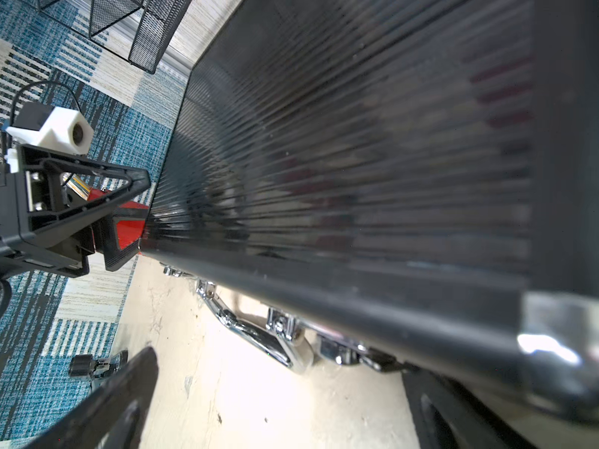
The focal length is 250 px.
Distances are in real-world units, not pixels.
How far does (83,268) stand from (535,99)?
0.328 m

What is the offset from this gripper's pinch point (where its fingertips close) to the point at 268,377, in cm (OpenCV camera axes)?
(-1.4, 4.3, 6.8)

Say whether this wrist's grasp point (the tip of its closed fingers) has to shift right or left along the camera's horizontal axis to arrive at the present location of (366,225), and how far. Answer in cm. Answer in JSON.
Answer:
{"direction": "right", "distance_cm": 2.4}

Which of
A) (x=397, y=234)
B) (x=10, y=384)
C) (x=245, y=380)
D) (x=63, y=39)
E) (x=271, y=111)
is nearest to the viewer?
(x=397, y=234)

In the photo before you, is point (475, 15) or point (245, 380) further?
point (245, 380)

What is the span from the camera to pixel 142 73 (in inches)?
23.51

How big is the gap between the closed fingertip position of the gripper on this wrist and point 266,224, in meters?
0.051

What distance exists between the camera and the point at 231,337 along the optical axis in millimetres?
202

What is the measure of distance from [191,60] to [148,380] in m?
0.755

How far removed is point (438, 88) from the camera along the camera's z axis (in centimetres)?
6.7

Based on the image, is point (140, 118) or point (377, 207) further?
point (140, 118)

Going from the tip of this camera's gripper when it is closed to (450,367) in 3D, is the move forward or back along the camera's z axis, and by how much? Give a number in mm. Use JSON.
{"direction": "back", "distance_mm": 48}

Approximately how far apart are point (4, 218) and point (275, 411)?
0.685ft

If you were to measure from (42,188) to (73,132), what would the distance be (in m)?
0.080

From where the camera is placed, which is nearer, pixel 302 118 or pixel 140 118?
pixel 302 118

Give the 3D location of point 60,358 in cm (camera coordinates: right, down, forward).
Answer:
(-50.3, 26.3, 49.6)

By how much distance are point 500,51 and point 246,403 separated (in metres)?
0.202

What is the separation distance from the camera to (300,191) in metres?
0.095

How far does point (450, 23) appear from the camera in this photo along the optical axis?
0.229 feet

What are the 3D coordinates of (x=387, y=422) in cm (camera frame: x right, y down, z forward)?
(3.7, 7.8, 11.0)

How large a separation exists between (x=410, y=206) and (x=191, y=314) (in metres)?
0.267

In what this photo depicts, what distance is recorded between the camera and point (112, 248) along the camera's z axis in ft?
0.809

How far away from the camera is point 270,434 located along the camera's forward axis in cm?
14.9

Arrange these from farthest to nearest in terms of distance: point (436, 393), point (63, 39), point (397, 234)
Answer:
1. point (63, 39)
2. point (436, 393)
3. point (397, 234)

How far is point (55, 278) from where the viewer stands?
0.493 meters

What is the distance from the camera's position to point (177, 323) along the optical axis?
0.929 feet

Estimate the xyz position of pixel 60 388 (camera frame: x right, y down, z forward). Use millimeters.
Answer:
(-502, 322, 496)
